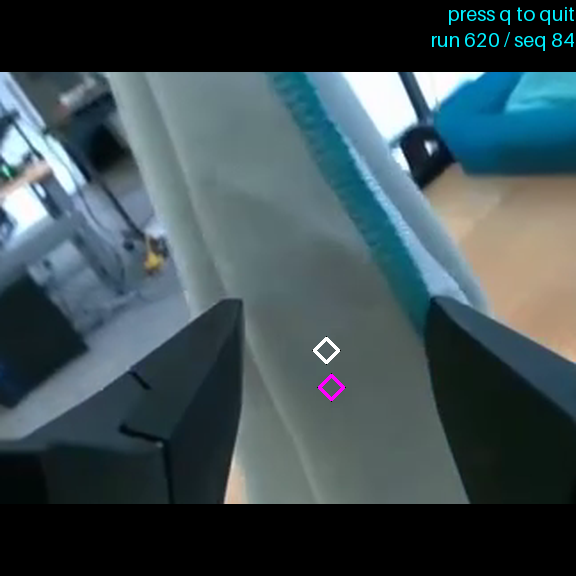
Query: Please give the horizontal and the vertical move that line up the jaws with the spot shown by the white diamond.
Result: 0.1 cm left, then 0.6 cm down
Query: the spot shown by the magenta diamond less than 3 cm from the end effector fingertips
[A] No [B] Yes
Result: B
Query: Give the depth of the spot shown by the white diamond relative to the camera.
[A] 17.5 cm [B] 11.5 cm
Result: B
